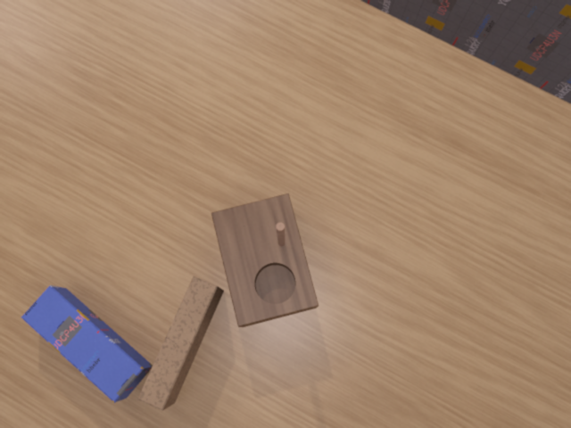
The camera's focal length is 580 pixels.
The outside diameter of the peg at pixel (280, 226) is 0.4 centimeters.
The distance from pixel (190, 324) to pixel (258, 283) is 4.6 centimeters.
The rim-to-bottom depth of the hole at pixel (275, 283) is 1.2 centimeters.
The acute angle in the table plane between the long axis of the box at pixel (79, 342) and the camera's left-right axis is 40 degrees.
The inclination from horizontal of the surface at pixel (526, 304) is 0 degrees.
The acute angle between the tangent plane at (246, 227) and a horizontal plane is 0 degrees.
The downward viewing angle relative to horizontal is 78 degrees.
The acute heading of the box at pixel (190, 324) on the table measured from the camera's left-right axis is 67 degrees.
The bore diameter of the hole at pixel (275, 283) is 2.3 centimeters.
